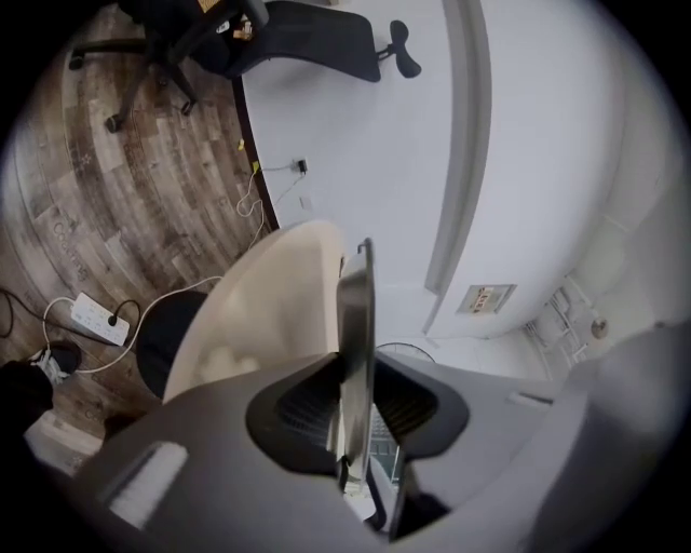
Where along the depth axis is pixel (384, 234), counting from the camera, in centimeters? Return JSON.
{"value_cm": 114.1}

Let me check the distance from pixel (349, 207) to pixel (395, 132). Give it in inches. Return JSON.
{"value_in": 21.2}

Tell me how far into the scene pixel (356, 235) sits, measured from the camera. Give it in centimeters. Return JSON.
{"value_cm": 117.6}

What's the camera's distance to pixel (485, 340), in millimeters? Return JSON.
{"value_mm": 1588}

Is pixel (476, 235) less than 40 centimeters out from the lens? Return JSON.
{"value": false}

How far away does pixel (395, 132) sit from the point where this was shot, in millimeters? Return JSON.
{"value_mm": 703}

